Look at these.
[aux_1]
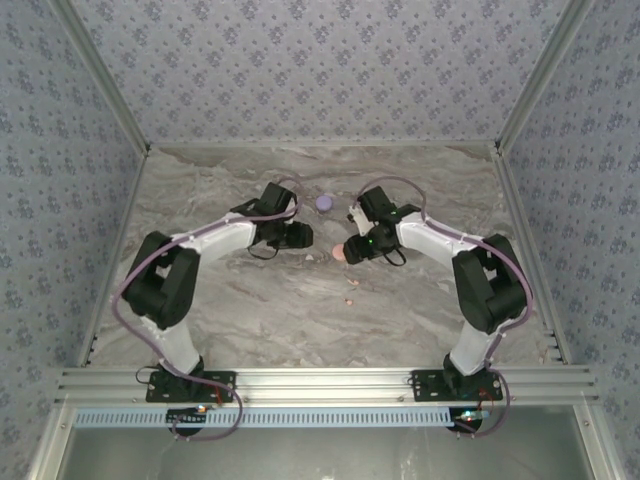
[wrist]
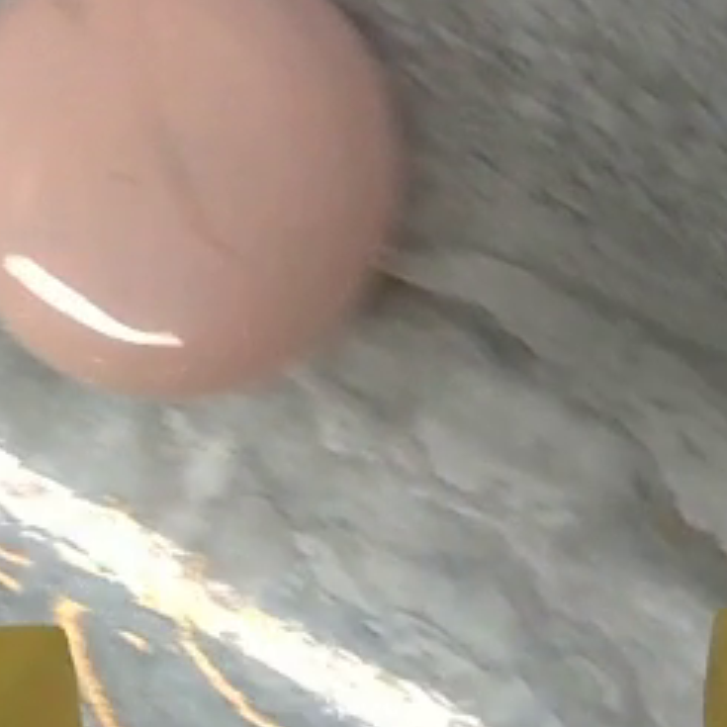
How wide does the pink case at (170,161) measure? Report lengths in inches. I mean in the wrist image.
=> around 1.9in
